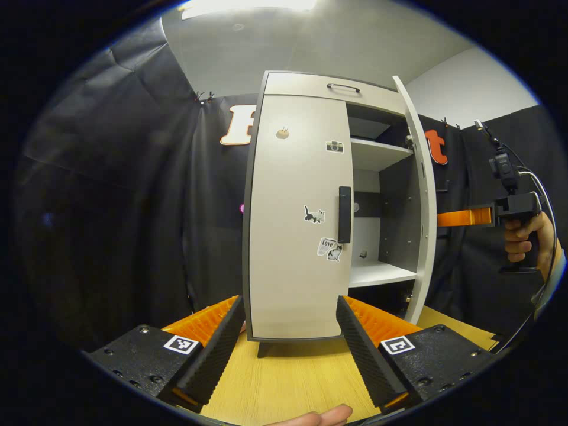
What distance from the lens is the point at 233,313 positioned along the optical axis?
0.11m

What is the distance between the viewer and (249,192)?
0.43m

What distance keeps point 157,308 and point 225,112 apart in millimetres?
1120

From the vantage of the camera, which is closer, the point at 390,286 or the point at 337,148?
the point at 337,148

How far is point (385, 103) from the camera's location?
47.4 cm

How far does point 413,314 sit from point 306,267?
39.9 cm

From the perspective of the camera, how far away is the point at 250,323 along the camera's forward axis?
1.403ft

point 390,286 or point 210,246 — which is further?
point 210,246

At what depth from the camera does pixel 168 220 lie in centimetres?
71.7

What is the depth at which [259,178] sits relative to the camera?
0.43 m

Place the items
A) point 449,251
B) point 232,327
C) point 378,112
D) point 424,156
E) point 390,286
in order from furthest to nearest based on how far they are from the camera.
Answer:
point 449,251, point 390,286, point 378,112, point 424,156, point 232,327

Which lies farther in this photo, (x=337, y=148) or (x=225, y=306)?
(x=337, y=148)

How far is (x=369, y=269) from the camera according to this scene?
58.7cm

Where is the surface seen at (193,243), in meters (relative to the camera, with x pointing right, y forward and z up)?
(-0.439, 0.834, -0.165)

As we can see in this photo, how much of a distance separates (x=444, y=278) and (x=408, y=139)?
0.95 meters

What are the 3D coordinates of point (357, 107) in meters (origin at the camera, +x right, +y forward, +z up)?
(0.234, 0.491, 0.391)

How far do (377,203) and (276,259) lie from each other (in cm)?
55.5

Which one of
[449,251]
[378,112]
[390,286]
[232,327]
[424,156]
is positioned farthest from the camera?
[449,251]

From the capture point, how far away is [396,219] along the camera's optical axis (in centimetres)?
61.3

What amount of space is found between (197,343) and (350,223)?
15.63 inches

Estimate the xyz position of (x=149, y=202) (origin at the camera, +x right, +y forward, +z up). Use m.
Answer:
(-0.509, 0.587, 0.049)

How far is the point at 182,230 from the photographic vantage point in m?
0.83

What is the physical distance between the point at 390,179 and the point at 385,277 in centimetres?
42.5
